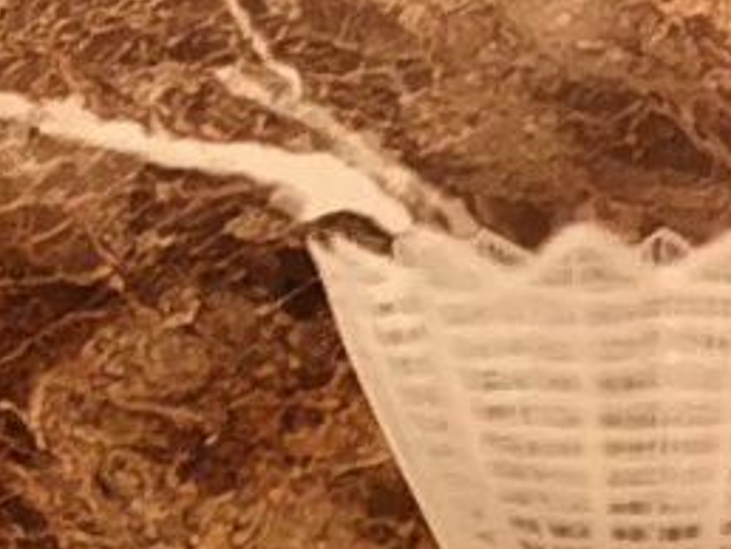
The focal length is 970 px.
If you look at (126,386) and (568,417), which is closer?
(568,417)

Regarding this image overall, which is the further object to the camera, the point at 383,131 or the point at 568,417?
the point at 383,131

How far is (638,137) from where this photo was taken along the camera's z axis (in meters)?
0.130

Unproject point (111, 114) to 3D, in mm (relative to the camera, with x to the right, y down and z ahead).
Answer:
(-37, -23, 138)

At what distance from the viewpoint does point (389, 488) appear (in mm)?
122

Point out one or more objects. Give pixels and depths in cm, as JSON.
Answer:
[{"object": "white shuttlecock", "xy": [624, 479], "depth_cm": 8.6}]

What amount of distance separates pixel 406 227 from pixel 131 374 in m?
0.042

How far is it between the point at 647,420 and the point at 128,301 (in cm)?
7.5

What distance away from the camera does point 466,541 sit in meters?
0.096

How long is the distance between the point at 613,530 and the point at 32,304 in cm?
8.6

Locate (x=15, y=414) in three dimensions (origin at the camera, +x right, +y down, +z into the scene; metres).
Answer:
(-0.049, 0.019, 0.129)

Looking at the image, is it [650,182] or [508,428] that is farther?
[650,182]

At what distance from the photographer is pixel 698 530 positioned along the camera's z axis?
0.280ft

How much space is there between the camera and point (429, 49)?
0.136 metres

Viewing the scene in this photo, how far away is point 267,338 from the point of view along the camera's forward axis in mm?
128

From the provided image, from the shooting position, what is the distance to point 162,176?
135 mm

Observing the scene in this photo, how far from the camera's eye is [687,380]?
8.4 centimetres
